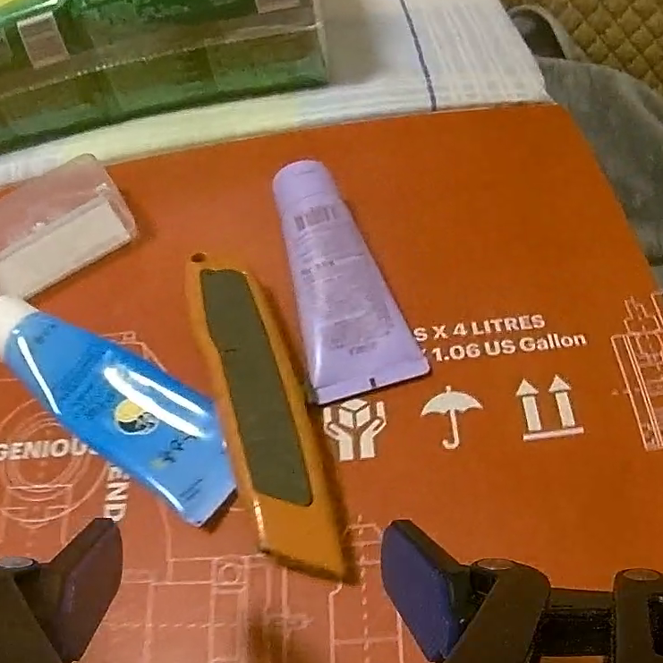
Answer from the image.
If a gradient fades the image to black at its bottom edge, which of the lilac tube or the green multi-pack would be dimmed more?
the lilac tube
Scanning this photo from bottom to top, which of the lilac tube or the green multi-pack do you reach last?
the green multi-pack
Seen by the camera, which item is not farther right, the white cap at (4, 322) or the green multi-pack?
the white cap
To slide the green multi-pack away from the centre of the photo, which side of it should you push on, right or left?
right
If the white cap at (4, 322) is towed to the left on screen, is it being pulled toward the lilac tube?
no
